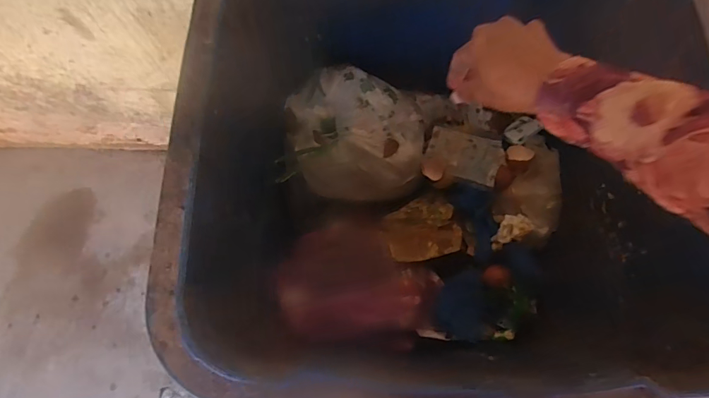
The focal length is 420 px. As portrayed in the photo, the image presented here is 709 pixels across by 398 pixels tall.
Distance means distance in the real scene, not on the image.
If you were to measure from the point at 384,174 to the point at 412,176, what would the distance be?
49 millimetres

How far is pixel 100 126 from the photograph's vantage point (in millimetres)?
1303

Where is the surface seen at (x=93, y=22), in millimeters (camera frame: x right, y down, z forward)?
(-531, -359, 864)

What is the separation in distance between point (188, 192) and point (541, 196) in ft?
1.804

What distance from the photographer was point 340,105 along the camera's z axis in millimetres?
709

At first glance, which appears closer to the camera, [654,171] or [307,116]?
[654,171]

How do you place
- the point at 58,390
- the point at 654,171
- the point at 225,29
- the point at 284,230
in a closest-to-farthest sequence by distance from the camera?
the point at 654,171, the point at 225,29, the point at 284,230, the point at 58,390

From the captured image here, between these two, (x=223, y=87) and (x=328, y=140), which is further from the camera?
(x=328, y=140)

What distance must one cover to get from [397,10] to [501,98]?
1.274ft

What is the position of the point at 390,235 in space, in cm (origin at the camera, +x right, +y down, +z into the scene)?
(6.1, 6.2, 72.8)

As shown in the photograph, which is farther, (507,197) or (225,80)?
(507,197)

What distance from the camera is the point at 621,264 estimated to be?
0.530 metres

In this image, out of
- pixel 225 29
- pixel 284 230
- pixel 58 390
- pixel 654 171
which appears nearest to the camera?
pixel 654 171

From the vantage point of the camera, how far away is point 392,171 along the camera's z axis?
0.747 m

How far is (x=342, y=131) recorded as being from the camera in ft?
2.346

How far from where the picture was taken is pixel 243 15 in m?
0.502

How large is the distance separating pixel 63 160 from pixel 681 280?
1680 mm

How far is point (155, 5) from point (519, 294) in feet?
2.806

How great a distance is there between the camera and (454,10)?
2.201ft

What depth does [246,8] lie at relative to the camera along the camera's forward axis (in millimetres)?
511

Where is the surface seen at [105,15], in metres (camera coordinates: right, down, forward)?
(-0.499, -0.369, 0.851)

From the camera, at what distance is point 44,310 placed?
1270 millimetres

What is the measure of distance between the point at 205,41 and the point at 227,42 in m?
0.034
